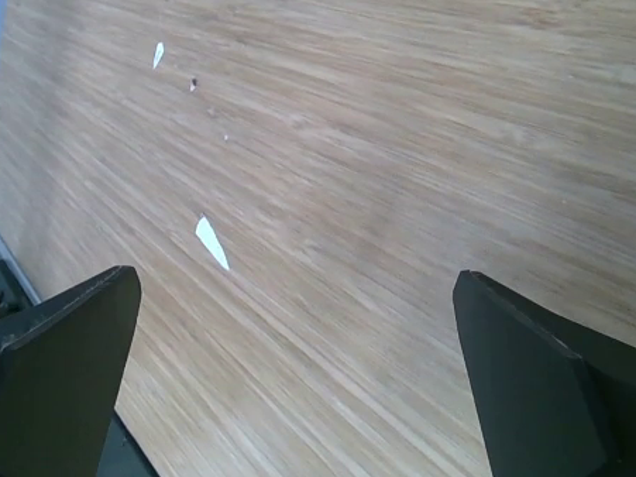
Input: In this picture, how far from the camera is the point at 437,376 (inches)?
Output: 7.4
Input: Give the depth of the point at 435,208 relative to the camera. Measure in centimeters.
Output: 18.9
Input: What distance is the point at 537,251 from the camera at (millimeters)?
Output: 165
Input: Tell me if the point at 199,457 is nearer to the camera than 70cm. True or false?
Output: True.
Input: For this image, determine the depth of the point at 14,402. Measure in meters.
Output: 0.088
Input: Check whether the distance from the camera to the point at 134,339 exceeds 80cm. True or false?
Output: False.
